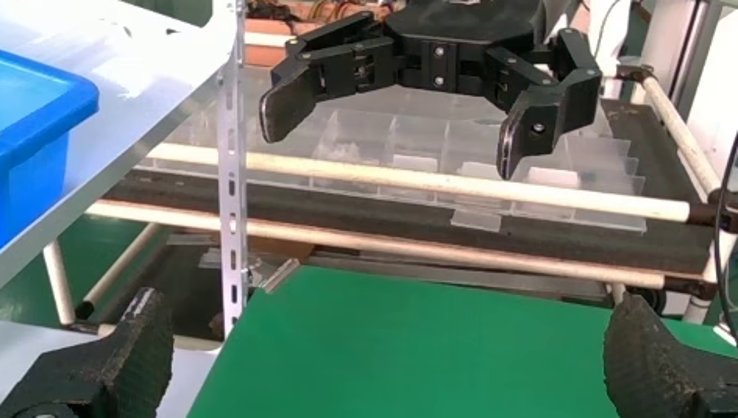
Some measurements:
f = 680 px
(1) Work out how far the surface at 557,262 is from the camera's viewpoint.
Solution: 38.7 inches
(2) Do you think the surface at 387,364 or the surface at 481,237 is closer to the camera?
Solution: The surface at 387,364
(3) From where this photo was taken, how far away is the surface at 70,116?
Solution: 13.7 inches
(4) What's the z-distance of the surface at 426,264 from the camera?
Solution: 41.1 inches
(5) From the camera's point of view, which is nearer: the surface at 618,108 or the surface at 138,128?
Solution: The surface at 138,128
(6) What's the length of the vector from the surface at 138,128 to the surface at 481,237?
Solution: 24.7 inches
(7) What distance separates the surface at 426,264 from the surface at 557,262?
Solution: 7.6 inches
